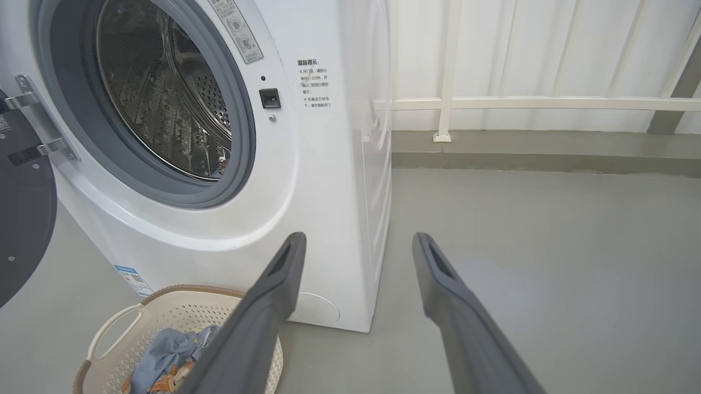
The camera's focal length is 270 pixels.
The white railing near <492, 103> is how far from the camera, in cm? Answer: 93.1 centimeters
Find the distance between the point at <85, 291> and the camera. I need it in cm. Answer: 67.2 centimeters
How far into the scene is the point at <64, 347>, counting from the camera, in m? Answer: 0.546 meters
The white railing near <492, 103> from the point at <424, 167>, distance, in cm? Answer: 31.9 centimeters
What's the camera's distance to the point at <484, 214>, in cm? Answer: 77.2 centimeters
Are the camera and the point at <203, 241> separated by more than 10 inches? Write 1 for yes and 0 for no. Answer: 1
